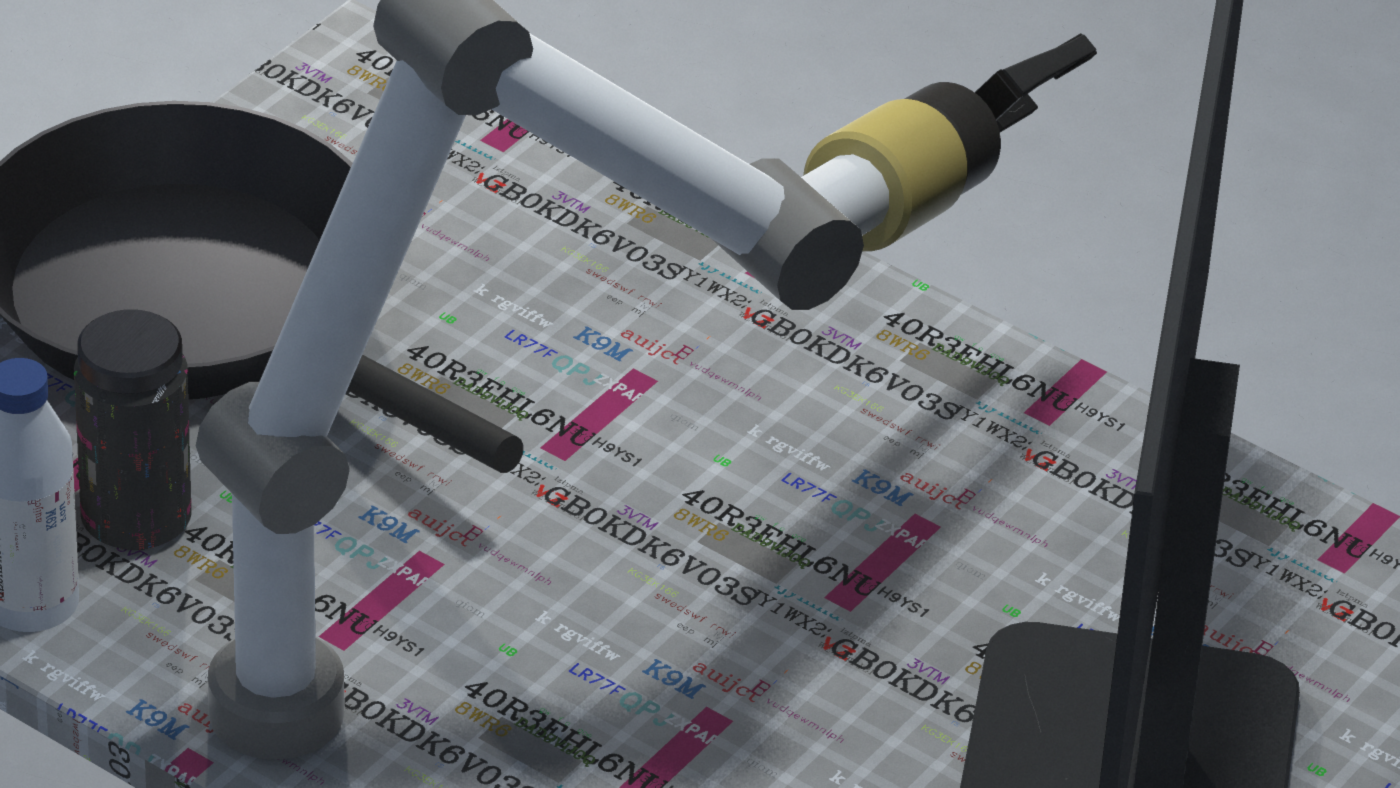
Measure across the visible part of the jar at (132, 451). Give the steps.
Physical span: about 13.7 cm
Opposite edges: (129, 309), (135, 549)
Span in pixels = sqrt((135 - 129)^2 + (549 - 309)^2) = 240 px
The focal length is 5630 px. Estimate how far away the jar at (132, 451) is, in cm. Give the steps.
Distance = focal length * physical span / span in pixels = 5630 * 13.7 / 240 = 321.4 cm
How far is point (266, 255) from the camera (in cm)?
327.4
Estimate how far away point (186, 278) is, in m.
3.256
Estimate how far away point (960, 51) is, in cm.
452.1
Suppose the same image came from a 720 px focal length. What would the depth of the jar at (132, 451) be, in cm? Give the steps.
Distance = focal length * physical span / span in pixels = 720 * 13.7 / 240 = 41.1 cm
